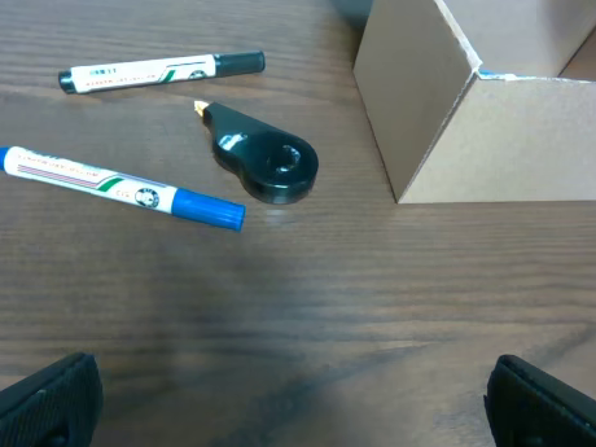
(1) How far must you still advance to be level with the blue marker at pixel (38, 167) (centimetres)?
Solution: 14.5cm
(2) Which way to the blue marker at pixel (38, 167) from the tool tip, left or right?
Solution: left
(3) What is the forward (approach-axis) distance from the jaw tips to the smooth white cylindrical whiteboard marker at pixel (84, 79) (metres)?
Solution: 0.212m
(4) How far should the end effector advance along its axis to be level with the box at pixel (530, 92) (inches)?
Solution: 5.2in
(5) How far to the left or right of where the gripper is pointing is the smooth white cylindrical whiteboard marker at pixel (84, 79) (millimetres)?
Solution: left: 132mm
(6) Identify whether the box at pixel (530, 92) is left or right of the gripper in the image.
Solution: right
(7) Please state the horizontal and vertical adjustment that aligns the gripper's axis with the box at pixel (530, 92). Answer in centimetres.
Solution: right: 11.3cm, up: 4.4cm
